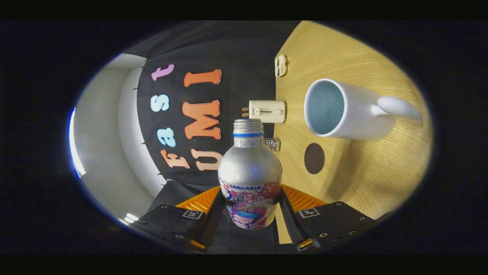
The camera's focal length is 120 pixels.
[INFO] the bottle at (249, 171) width, estimated: 6 cm.
